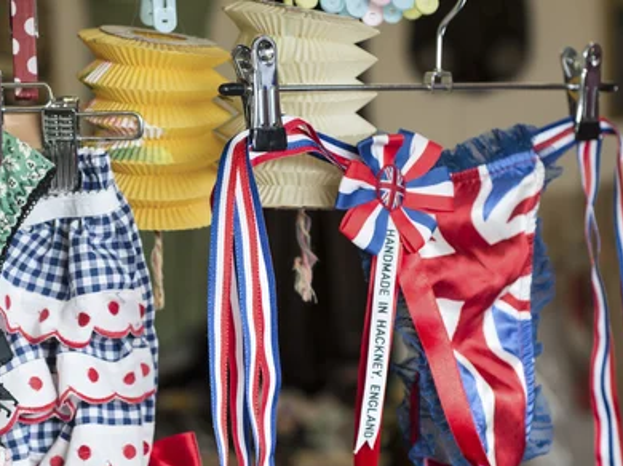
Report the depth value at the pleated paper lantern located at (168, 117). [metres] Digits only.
1.23
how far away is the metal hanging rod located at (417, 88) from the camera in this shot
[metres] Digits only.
1.23
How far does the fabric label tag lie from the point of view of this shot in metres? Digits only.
1.23
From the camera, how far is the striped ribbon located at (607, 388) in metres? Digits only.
1.34
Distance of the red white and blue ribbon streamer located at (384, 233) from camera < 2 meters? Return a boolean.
true
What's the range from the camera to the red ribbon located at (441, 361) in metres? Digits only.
1.24
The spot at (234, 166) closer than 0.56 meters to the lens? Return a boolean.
false
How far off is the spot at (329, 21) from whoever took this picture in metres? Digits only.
1.23
